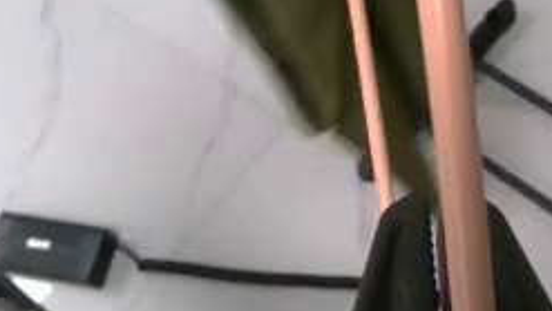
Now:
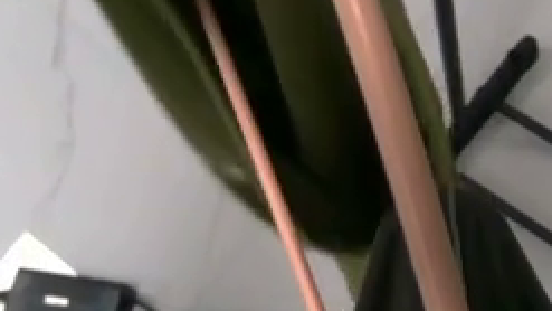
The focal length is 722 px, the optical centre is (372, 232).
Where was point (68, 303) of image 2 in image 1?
[49, 246]
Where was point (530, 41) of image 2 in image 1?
[508, 3]
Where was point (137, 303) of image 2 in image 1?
[118, 248]
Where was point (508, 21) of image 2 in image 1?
out of view
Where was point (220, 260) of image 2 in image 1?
[201, 208]
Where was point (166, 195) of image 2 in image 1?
[150, 146]
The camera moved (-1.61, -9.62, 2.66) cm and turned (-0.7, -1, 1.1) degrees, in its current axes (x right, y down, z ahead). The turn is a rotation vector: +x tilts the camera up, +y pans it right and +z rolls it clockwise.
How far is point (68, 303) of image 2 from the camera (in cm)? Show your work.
Match in image 1: (49, 246)
Lens distortion: small
Corrected for the turn = (49, 246) rotated by (0.7, 1, -1.1) degrees = (64, 243)
Parallax in y = 243 - 303 = -60 px
Pixels from centre = 243 - 232 = 11 px
Depth = (focal length * move down - pixels from centre * move ahead) / parallax = (722 * (-9.62) - 11 * 2.66) / (-60) = (-6945.64 - 29.26) / (-60) = -6974.9 / (-60) = 116.2 cm
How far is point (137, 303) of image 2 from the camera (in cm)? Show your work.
Match in image 1: (118, 248)
Lens distortion: small
Corrected for the turn = (118, 248) rotated by (0.7, 1, -1.1) degrees = (132, 244)
Parallax in y = 244 - 303 = -59 px
Pixels from centre = 244 - 232 = 12 px
Depth = (focal length * move down - pixels from centre * move ahead) / parallax = (722 * (-9.62) - 12 * 2.66) / (-59) = (-6945.64 - 31.92) / (-59) = -6977.56 / (-59) = 118.3 cm
